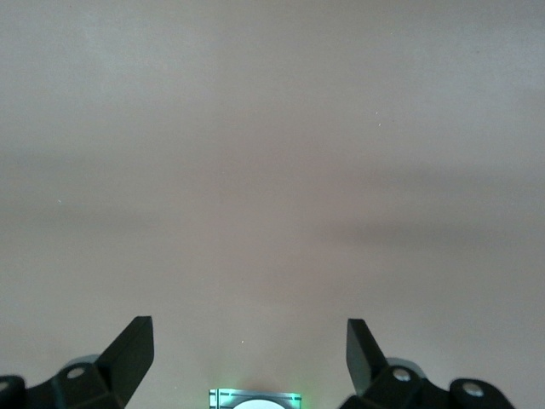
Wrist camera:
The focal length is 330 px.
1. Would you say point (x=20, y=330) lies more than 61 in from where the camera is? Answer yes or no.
No
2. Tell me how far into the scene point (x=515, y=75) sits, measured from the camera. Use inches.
19.0 in
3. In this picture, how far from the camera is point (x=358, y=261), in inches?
22.7 in
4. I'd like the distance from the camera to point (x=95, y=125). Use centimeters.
52.1 cm
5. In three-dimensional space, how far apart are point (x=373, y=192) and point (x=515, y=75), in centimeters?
26.4 cm
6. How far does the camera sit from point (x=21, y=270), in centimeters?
60.4 cm
